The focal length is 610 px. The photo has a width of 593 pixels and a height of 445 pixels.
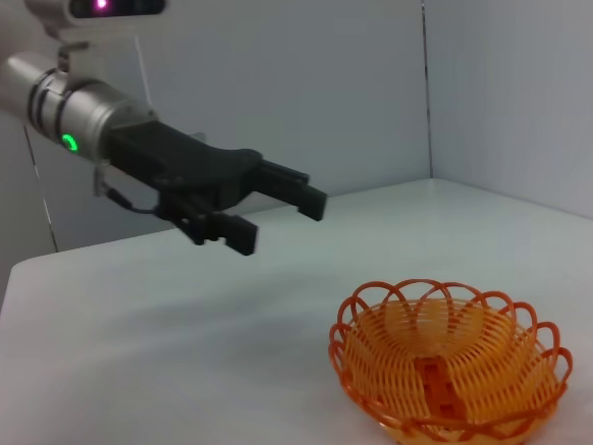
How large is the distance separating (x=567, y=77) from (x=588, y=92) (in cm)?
3.3

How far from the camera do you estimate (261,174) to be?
0.414 m

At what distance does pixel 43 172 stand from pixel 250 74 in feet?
1.631

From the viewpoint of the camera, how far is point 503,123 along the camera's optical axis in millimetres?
766

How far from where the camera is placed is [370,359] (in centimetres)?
38.7

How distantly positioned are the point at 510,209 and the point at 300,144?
0.994 ft

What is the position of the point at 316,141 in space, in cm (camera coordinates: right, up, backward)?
(2.8, 11.7, -88.3)

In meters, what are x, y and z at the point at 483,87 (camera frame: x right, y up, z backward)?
(0.238, 0.172, -0.788)

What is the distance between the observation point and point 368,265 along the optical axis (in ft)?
1.999

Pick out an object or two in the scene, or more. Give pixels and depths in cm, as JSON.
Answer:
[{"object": "basket", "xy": [449, 377], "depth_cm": 37.5}]

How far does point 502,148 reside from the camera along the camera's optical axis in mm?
779

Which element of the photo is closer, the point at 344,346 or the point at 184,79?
the point at 344,346

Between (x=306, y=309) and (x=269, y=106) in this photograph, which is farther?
(x=269, y=106)

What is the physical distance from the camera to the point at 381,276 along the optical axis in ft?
1.885

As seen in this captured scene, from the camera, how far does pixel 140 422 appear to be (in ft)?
1.271

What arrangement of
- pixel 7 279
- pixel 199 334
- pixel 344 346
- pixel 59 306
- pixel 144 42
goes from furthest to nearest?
pixel 7 279 → pixel 144 42 → pixel 59 306 → pixel 199 334 → pixel 344 346

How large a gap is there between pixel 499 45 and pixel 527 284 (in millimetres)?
349

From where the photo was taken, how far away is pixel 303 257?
0.658 m
